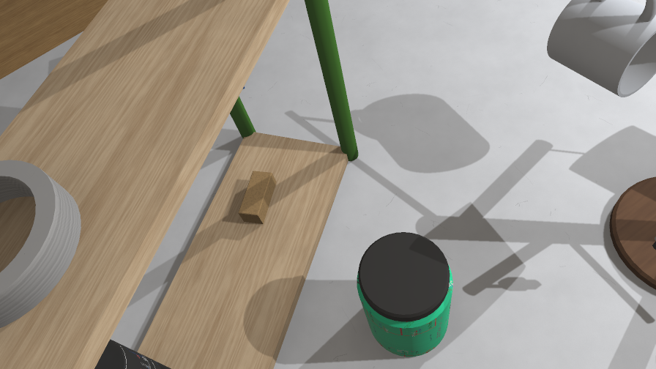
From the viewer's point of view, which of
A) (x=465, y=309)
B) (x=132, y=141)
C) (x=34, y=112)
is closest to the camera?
(x=132, y=141)

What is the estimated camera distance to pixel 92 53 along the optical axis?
14.74 inches

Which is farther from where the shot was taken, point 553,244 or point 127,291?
point 553,244

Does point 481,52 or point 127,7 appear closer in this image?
point 127,7

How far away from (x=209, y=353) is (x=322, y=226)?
19.0cm

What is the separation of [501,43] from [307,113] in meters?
0.30

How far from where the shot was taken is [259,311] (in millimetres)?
537

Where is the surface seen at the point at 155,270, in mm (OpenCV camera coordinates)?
(-215, 107, 605)

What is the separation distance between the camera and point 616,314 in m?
0.49

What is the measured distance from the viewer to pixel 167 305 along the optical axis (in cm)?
56.0

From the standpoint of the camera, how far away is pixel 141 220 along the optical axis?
0.928 feet

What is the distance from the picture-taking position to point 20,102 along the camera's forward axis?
0.82 m

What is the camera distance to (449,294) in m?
0.41

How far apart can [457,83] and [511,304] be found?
1.045ft

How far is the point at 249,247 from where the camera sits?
58.2 cm

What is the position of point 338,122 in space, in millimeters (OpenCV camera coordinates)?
(13, -74, 577)

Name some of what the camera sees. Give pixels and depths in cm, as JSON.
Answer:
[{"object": "jar", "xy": [405, 293], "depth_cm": 40.3}, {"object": "box", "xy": [258, 197], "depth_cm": 58.9}]

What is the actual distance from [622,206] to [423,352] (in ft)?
0.90
